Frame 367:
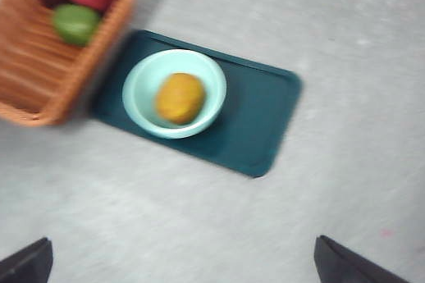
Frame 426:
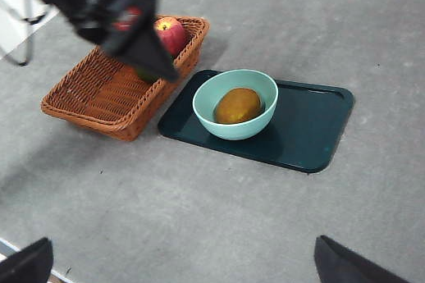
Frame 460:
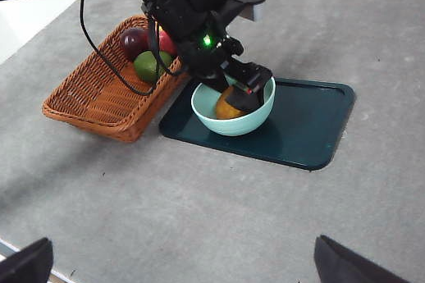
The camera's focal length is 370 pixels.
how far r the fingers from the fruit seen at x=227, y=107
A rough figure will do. 42 centimetres.
